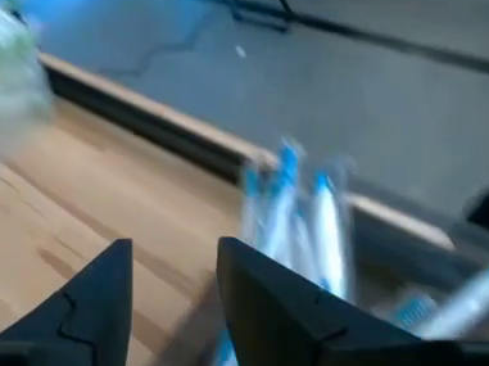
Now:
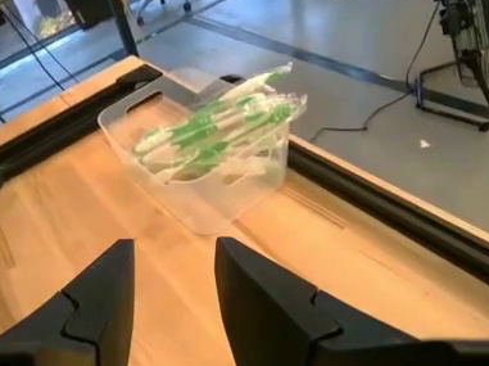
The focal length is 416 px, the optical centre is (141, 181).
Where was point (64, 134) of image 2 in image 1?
out of view
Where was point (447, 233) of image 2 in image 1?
[182, 136]
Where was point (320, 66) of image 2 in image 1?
out of view
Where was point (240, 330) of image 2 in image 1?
on the gripper
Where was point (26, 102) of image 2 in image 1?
out of view
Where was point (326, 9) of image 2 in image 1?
out of view
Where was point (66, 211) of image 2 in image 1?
out of view
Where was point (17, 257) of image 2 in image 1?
out of view
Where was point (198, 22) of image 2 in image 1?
out of view
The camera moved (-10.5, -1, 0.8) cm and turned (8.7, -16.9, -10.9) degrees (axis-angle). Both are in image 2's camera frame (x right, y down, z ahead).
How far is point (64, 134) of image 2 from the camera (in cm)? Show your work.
Same point in image 1: out of view, so can't triangulate
Depth ≈ 63.7 cm
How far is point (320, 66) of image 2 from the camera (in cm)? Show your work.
Same point in image 1: out of view, so can't triangulate
Depth ≈ 219.1 cm
